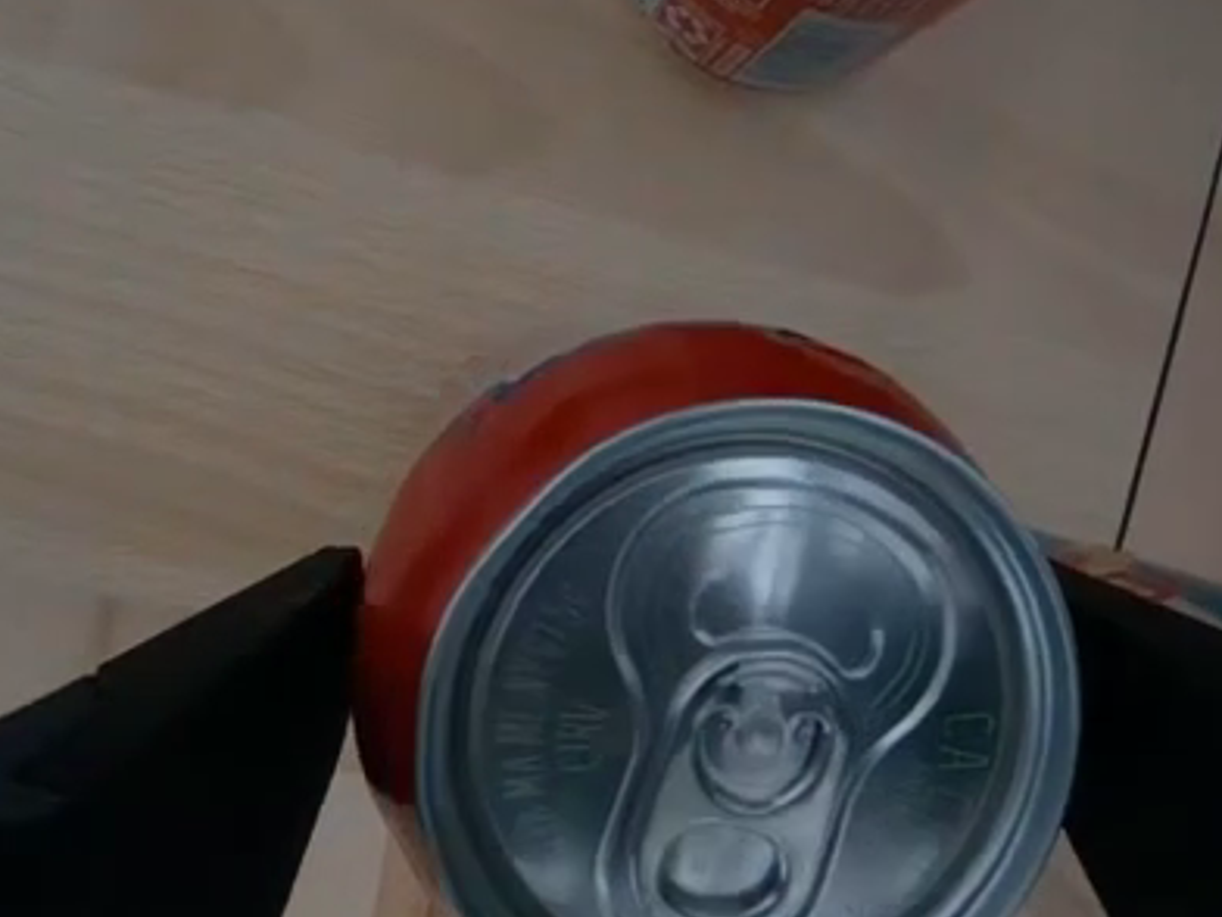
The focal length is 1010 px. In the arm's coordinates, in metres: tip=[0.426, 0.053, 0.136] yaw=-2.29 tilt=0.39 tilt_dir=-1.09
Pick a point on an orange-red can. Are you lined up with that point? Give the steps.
Orange-red can: pixel (731, 684)
Where the gripper would land: (689, 603)
Error right in the picture ≈ -0.002 m
Error up in the picture ≈ -0.002 m
Picture right, in the arm's axes = (cos(yaw), sin(yaw)) = (cos(-2.29), sin(-2.29)) = (-0.659, -0.752)
Picture up, in the arm's axes = (-sin(yaw), cos(yaw)) = (0.752, -0.659)
Move = error right · picture right + error up · picture up = -0.002 · (-0.659, -0.752) + (-0.002) · (0.752, -0.659) = (0.000, 0.003) m
Target = tip + move = (0.426, 0.053) + (0.000, 0.003) = (0.426, 0.056) m
Length of the move = √(0.000² + 0.003²) = 0.003 m
Lined up (within 0.02 m)? 0.003 < 0.02, so yes
